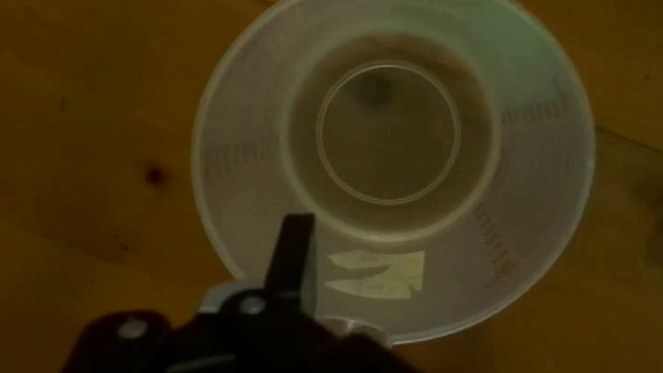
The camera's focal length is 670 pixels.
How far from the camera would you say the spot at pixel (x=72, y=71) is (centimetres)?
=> 35.2 centimetres
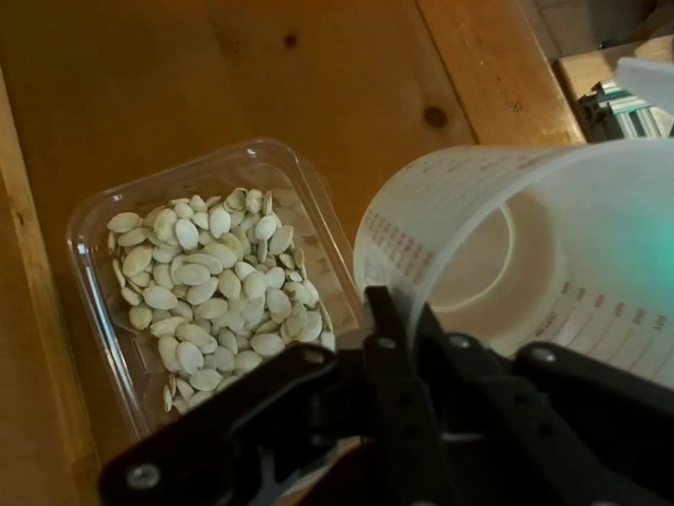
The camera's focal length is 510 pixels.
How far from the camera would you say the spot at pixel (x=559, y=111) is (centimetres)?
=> 40.5 centimetres
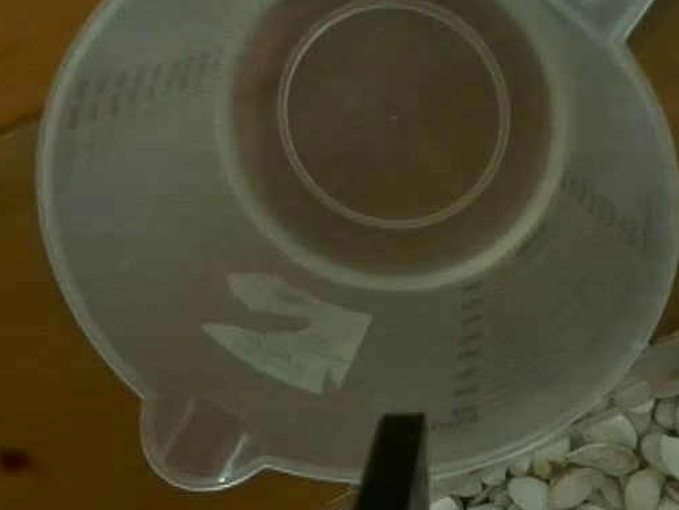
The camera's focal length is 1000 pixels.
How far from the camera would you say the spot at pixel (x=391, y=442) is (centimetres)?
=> 14.3 centimetres
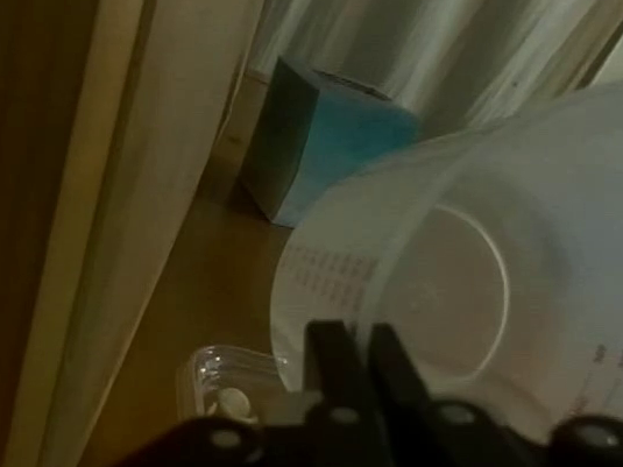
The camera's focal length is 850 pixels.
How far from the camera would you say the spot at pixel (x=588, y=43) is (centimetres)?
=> 222.3 centimetres
